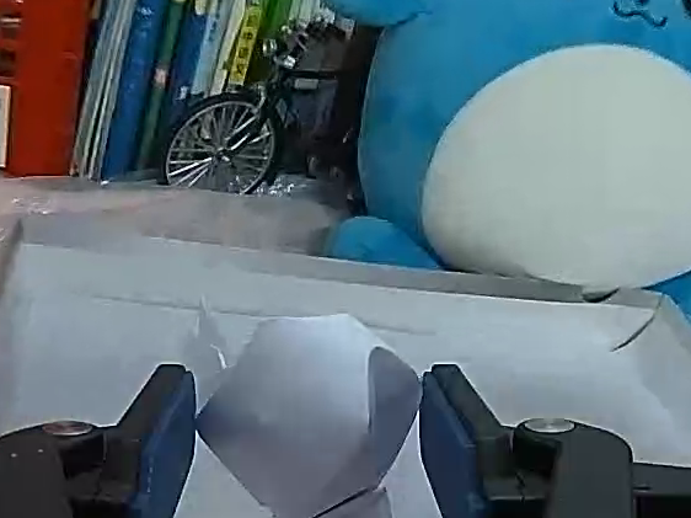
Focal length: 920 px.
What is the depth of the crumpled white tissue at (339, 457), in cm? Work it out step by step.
True size ~ 3.1 cm
Edge pixels: (268, 514), (421, 393)
Size in the image = sqrt((421 - 268)**2 + (514 - 393)**2) = 195 px
Depth = focal length * true size / size in the image = 920 * 3.1 / 195 = 14.6 cm
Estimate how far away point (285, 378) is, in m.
0.138
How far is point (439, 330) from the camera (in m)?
0.396
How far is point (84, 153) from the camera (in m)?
0.461
